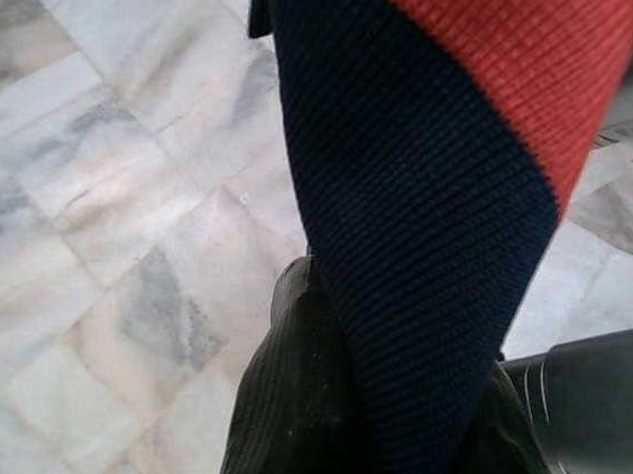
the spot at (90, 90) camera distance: 37.7 inches
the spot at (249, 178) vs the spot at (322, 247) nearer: the spot at (322, 247)
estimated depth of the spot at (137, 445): 30.5 inches
